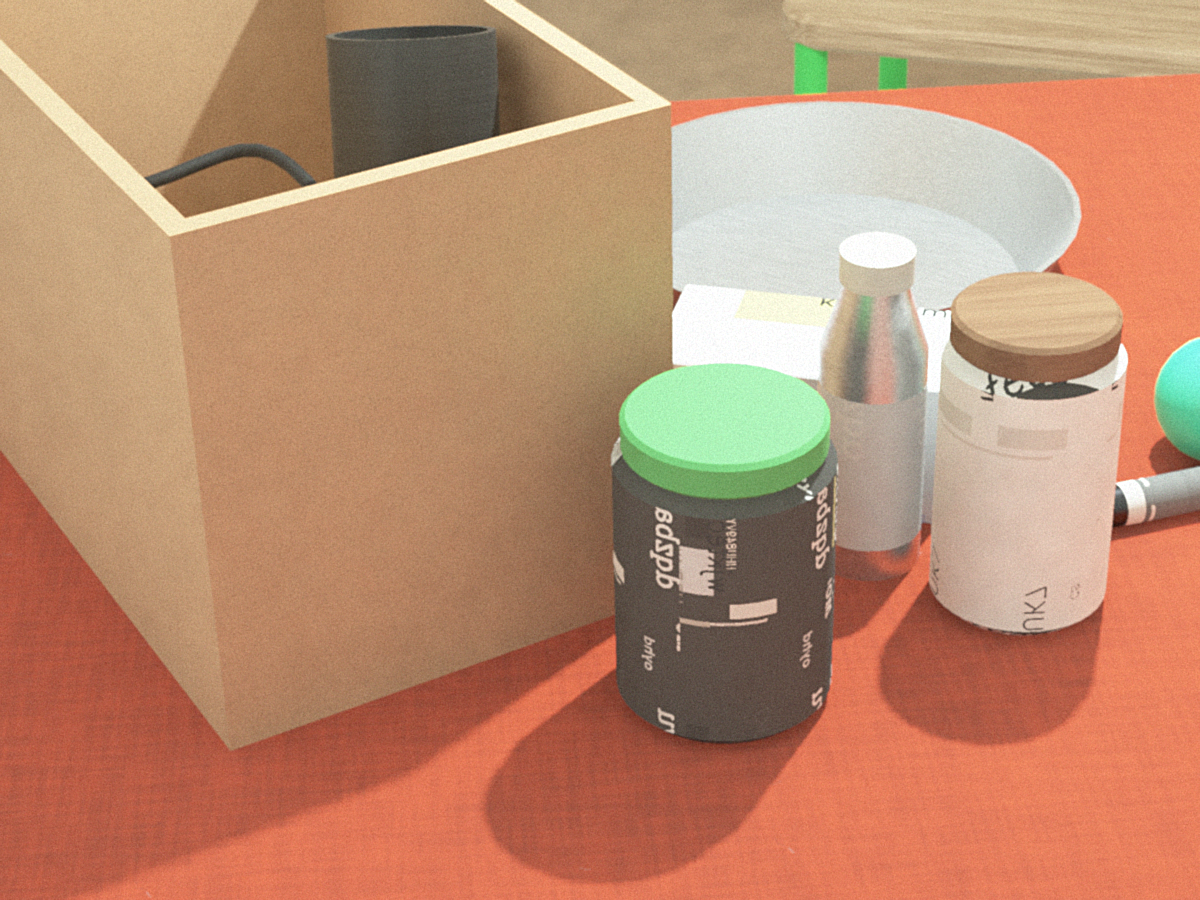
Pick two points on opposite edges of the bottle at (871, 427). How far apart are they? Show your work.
Real size ≈ 14.8 cm
Endpoints: (865, 580), (879, 233)
Size in pixels = √((879 - 865)² + (580 - 233)²) = 347 px
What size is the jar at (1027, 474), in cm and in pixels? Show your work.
Real size ≈ 14.4 cm
Endpoints: (1019, 634), (1038, 272)
Size in pixels = √((1038 - 1019)² + (634 - 272)²) = 362 px
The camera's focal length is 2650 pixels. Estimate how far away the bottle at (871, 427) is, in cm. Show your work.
Depth = focal length · real size / size in pixels = 2650 · 14.8 / 347 = 113.0 cm
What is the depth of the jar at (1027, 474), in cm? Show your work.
Depth = focal length · real size / size in pixels = 2650 · 14.4 / 362 = 105.4 cm
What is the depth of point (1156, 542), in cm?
112.4
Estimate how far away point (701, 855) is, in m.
0.957
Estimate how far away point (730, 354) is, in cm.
113.4
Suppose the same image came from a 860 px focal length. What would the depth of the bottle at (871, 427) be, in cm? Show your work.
Depth = focal length · real size / size in pixels = 860 · 14.8 / 347 = 36.7 cm
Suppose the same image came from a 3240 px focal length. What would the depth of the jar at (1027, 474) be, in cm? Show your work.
Depth = focal length · real size / size in pixels = 3240 · 14.4 / 362 = 128.9 cm
